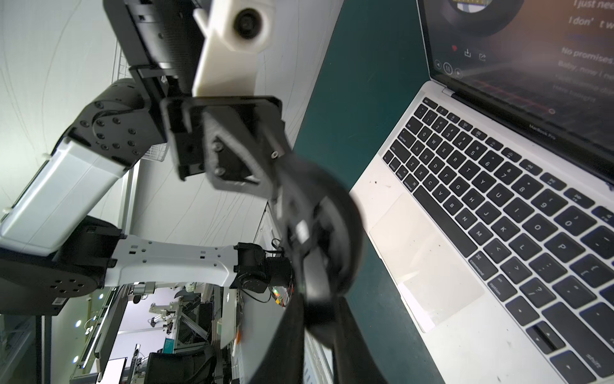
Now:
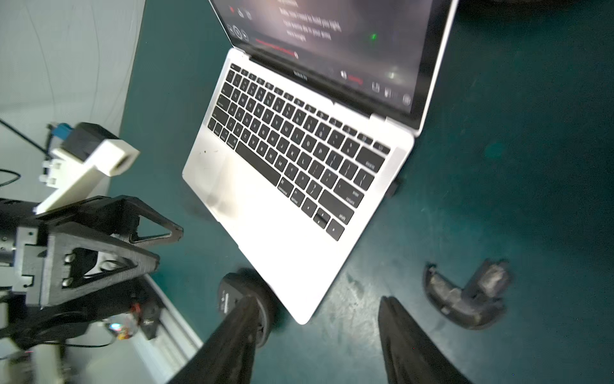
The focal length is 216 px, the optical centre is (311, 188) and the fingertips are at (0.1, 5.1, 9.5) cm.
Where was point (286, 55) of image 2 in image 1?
[529, 106]
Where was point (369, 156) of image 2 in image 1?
out of view
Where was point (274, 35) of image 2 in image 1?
[522, 83]
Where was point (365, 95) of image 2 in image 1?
out of view
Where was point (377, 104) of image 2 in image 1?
out of view
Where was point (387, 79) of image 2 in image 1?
out of view
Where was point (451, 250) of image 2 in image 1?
out of view
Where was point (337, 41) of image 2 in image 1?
out of view
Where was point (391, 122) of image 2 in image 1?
out of view
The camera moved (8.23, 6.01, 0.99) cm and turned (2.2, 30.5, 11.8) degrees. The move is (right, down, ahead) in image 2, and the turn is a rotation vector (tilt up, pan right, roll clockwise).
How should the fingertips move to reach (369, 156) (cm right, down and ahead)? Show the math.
Match in image 1: out of view, so can't triangulate
Depth ≈ 21.4 cm
Right of the camera ≈ 5.8 cm
Down from the camera ≈ -2.9 cm
From the fingertips = (right, down, depth) - fingertips = (5.8, -2.9, 21.4) - (0.1, 5.1, 9.5) = (5.7, -8.0, 11.9) cm
Between the fingers? no
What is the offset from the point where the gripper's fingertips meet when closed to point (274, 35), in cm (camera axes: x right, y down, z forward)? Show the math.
Match in image 1: (522, 83)
Lens distortion: small
With the camera's turn undone = (522, 83) rotated by (-2.2, -30.5, -11.8) degrees = (347, 97)
Disparity in x = 347 - 274 = 73 px
Pixels from centre = 347 - 311 = 36 px
Depth = (focal length * move right - pixels from centre * move ahead) / disparity = (216 * 8.23 - 36 * 0.99) / 73 = (1777.68 - 35.64) / 73 = 1742.04 / 73 = 23.9 cm
Right of the camera ≈ -4.1 cm
Down from the camera ≈ -15.9 cm
From the fingertips = (right, down, depth) - fingertips = (-4.1, -15.9, 23.9) - (0.1, 5.1, 9.5) = (-4.2, -21.0, 14.4) cm
Between the fingers? no
